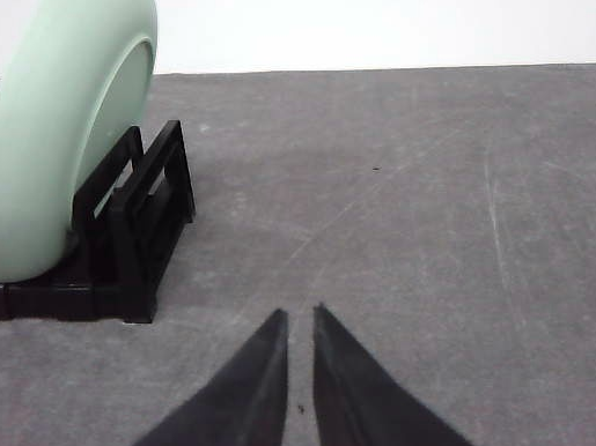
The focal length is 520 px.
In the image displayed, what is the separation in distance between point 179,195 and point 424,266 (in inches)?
6.98

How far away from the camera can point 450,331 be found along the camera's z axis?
0.960 ft

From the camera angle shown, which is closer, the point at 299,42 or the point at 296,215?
the point at 296,215

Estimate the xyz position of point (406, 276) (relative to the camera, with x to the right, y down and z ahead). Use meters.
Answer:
(0.069, 0.034, 0.333)

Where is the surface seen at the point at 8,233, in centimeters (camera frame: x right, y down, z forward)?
(-13.0, 0.5, 23.7)

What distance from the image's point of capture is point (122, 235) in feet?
0.899

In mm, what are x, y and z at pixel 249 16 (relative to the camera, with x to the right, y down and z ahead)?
(-62, -264, 660)

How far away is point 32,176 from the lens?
8.95 inches

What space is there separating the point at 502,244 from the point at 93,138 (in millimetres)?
267

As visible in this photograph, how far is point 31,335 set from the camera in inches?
11.81

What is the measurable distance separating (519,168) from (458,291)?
18.2 centimetres

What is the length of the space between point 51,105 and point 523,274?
281 mm

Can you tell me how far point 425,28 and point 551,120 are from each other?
0.221 m

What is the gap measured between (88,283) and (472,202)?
0.279m

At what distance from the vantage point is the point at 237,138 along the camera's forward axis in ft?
1.709

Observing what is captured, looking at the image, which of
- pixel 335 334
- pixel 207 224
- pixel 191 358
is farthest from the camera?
pixel 207 224

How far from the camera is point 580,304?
1.006 ft

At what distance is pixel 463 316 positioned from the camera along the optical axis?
30.2cm

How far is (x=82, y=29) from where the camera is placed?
229mm

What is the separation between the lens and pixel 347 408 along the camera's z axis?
82 millimetres

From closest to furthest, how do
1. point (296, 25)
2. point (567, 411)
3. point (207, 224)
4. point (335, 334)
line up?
point (335, 334) < point (567, 411) < point (207, 224) < point (296, 25)

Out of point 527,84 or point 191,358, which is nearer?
point 191,358
